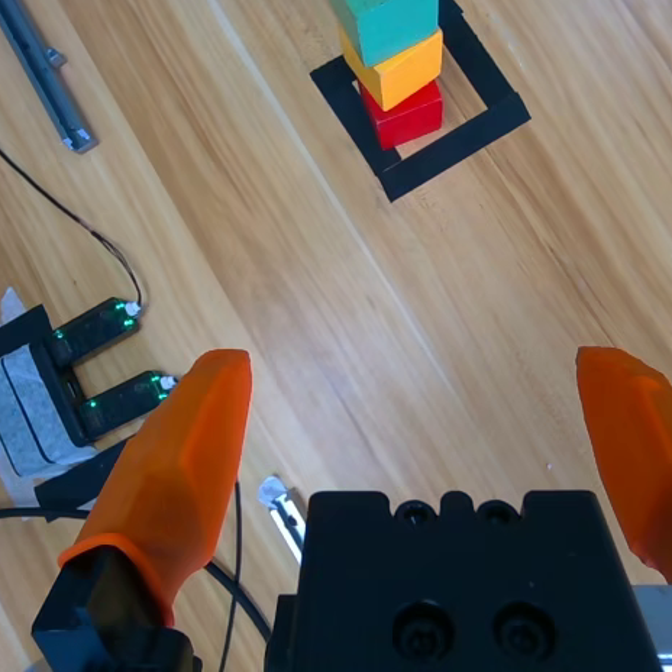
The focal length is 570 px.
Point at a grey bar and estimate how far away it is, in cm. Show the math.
Pixel: (29, 57)
Opposite edges: (24, 68), (54, 51)
Size in the image = √((54 − 24)² + (68 − 51)²) = 34 px
Actual size ≈ 2.2 cm
Distance = focal length × actual size ÷ size in the image = 570 × 2.2 ÷ 34 = 36.9 cm
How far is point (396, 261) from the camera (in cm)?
35.3
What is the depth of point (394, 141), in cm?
35.1
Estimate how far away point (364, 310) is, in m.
0.352
